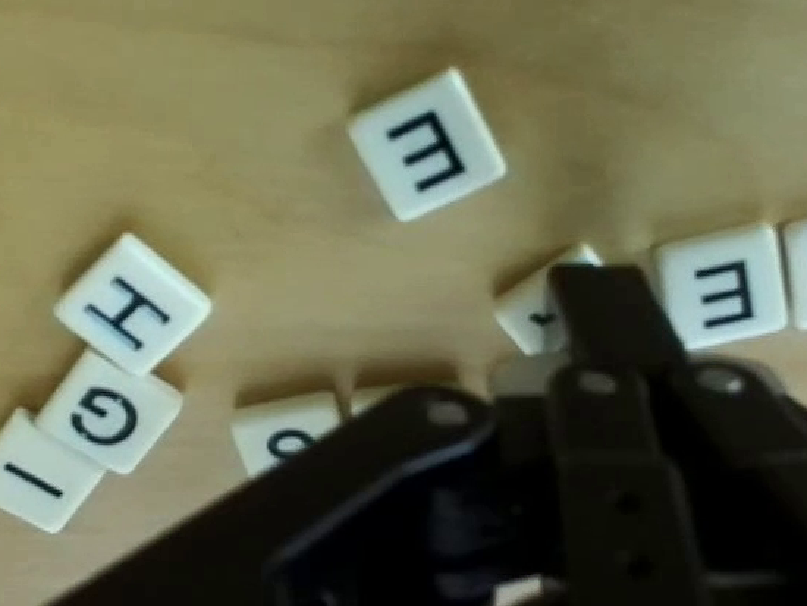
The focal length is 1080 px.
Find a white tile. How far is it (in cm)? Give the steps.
Position in the image: (420, 134)
Edges: (371, 175), (483, 119)
Size in pixels = sqrt((483 - 371)**2 + (175 - 119)**2) = 125 px
Actual size ~ 1.9 cm
Distance = focal length * actual size / size in pixels = 1080 * 1.9 / 125 = 16.4 cm
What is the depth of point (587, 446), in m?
0.111
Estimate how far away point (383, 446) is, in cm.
11.4
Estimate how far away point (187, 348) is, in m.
0.182
